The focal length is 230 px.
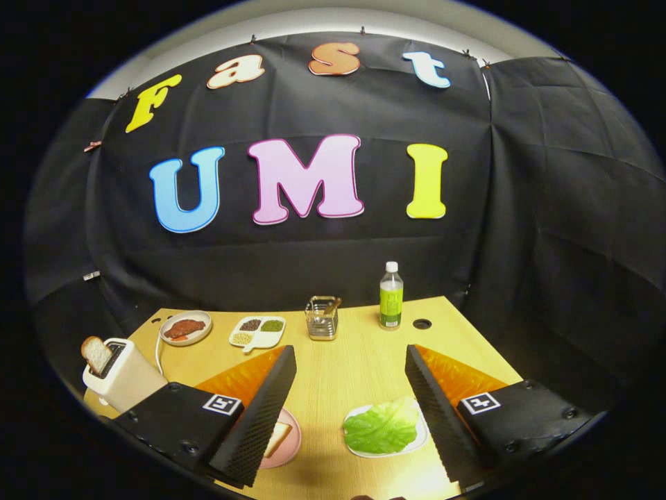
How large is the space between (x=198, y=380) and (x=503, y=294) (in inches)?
43.01

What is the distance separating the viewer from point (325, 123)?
0.643 m

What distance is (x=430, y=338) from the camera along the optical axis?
501 mm

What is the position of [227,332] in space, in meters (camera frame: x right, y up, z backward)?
(-0.333, -0.285, -0.611)

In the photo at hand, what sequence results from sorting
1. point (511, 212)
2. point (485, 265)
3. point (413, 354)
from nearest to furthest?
point (413, 354) < point (511, 212) < point (485, 265)

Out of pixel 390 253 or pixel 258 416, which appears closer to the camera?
pixel 258 416

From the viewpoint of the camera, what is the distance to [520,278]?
25.90 inches

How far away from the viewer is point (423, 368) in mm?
98

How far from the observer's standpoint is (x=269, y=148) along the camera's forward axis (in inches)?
25.43

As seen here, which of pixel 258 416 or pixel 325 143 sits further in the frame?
pixel 325 143

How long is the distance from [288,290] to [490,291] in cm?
82.5

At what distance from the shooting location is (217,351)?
1.653ft

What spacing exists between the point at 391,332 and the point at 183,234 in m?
0.785

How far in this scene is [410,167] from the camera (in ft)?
2.295

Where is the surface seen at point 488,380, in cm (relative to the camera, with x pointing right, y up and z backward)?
(7.3, -7.2, -7.2)

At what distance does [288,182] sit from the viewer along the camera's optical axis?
0.679 m

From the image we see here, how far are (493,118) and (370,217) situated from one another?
2.630 feet

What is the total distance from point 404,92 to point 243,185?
704 millimetres

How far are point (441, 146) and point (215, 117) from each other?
2.746ft

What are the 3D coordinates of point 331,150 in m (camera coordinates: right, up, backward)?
(-0.010, 0.365, -0.665)

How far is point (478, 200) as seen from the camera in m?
0.749

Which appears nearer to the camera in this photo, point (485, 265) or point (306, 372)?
point (306, 372)

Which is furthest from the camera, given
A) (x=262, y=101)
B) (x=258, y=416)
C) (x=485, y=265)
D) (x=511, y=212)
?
(x=485, y=265)
